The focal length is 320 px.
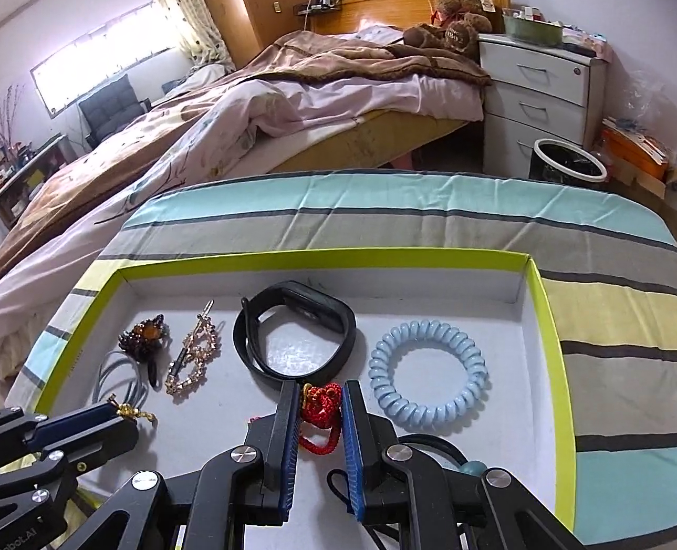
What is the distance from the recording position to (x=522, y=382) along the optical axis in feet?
0.419

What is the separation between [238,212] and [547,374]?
10.28 inches

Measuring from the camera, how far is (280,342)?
168 millimetres

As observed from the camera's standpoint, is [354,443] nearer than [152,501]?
No

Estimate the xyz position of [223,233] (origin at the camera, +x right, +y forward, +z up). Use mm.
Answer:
(-96, 260, 37)

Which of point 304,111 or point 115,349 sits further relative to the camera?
point 304,111

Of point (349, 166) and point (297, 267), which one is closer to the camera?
point (297, 267)

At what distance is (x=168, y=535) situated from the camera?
0.168 ft

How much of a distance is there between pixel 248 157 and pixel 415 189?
1.777 ft

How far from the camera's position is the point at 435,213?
0.223 metres

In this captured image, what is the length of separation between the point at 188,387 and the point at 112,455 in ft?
0.195

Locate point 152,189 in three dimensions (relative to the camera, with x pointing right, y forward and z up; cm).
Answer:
(-34.5, 52.4, 17.0)

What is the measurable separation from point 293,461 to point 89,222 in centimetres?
64.6

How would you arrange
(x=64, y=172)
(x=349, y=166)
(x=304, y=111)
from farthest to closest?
(x=64, y=172)
(x=349, y=166)
(x=304, y=111)

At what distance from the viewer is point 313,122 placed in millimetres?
740

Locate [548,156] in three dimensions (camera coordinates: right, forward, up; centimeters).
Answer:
(64.1, 78.9, 37.7)

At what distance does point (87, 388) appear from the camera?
0.167m

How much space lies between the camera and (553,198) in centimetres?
21.2

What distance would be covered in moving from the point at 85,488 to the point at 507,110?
1296mm

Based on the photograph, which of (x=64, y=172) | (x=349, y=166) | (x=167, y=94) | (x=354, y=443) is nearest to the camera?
(x=354, y=443)

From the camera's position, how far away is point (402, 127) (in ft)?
2.807

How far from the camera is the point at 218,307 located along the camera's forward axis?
0.196 meters

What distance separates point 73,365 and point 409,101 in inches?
36.43
